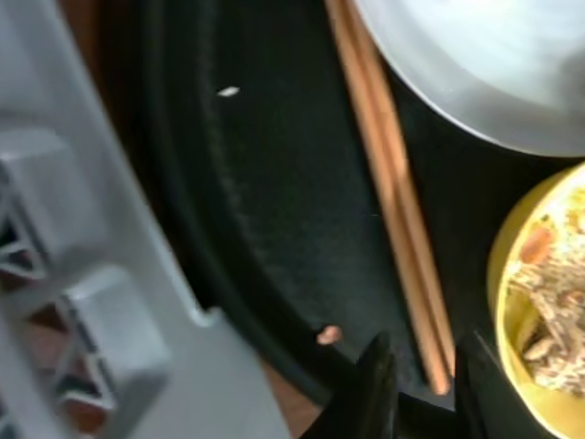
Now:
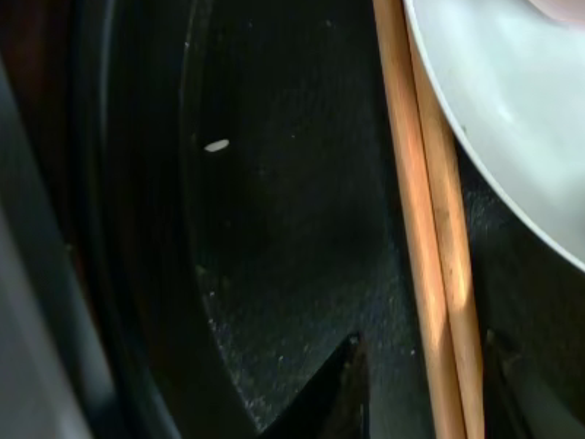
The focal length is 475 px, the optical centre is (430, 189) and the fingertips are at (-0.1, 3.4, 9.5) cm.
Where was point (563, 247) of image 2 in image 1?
[464, 123]
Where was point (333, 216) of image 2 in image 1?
[312, 131]
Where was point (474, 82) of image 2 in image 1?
[394, 33]
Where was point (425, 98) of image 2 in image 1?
[364, 46]
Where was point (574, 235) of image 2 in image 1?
[466, 117]
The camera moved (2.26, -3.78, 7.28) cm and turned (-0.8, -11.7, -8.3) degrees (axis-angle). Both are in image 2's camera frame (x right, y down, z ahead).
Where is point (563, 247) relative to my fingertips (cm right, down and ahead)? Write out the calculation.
In image 1: (464, 123)
Lens distortion: small
With the camera's turn undone = (464, 123) rotated by (0.8, 11.7, 8.3) degrees = (574, 127)
Disparity in y = 127 − 247 = -120 px
Pixels from centre = 127 − 189 = -62 px
Depth = (focal length × move down − pixels from centre × move ahead) ÷ disparity = (475 × (-3.78) − (-62) × 7.28) ÷ (-120) = (-1795.5 − (-451.36)) ÷ (-120) = -1344.14 ÷ (-120) = 11.2 cm
Right of the camera = (x − centre x) × depth ÷ focal length = (563 − 430) × 11.2 ÷ 475 = 3.1 cm
Down from the camera = (y − centre y) × depth ÷ focal length = (247 − 189) × 11.2 ÷ 475 = 1.4 cm
Offset = (right, down, depth) − fingertips = (3.1, 1.4, 11.2) − (-0.1, 3.4, 9.5) = (3.2, -2.0, 1.7) cm
Would closing now pinch that exact spot? no
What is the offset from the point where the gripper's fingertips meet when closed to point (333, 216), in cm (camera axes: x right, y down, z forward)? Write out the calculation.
In image 1: (312, 131)
Lens distortion: small
With the camera's turn undone = (312, 131) rotated by (0.8, 11.7, 8.3) degrees = (421, 117)
Disparity in y = 117 − 216 = -99 px
Pixels from centre = 117 − 189 = -72 px
Depth = (focal length × move down − pixels from centre × move ahead) ÷ disparity = (475 × (-3.78) − (-72) × 7.28) ÷ (-99) = (-1795.5 − (-524.16)) ÷ (-99) = -1271.34 ÷ (-99) = 12.8 cm
Right of the camera = (x − centre x) × depth ÷ focal length = (333 − 430) × 12.8 ÷ 475 = -2.6 cm
Down from the camera = (y − centre y) × depth ÷ focal length = (216 − 189) × 12.8 ÷ 475 = 0.7 cm
Offset = (right, down, depth) − fingertips = (-2.6, 0.7, 12.8) − (-0.1, 3.4, 9.5) = (-2.5, -2.7, 3.3) cm
Would closing now pinch that exact spot? no
